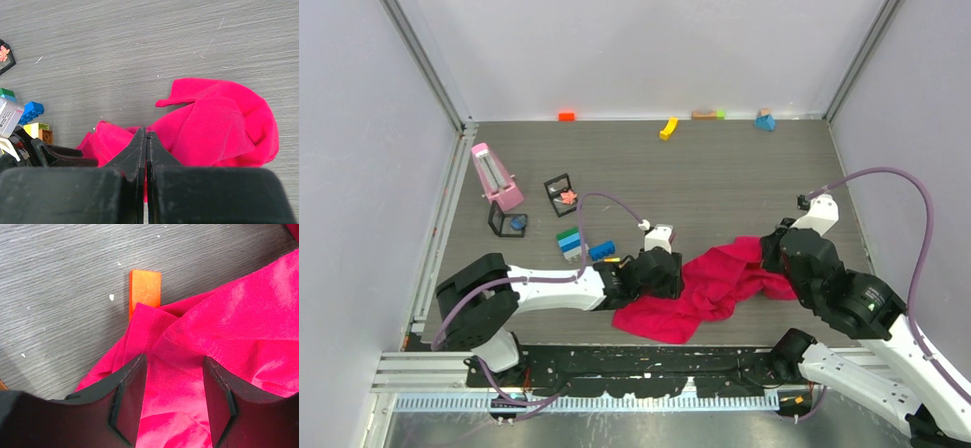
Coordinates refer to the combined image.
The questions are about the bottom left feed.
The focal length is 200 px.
Q: Find the left/right offset of the small orange rectangular block at column 145, row 289 relative to the tips of the gripper. [millimeters]
A: left 24
Q: In gripper-forward terms, how far away is the small orange rectangular block at column 145, row 289 from the tips? [millimeters]
A: 59
Q: How far do I shift left or right to line up with the crimson-red cloth T-shirt at column 269, row 326? [millimeters]
A: right 64
Q: Along the gripper's pointing direction, how far is the fingertip plane from the crimson-red cloth T-shirt at column 269, row 326? [millimeters]
A: 8
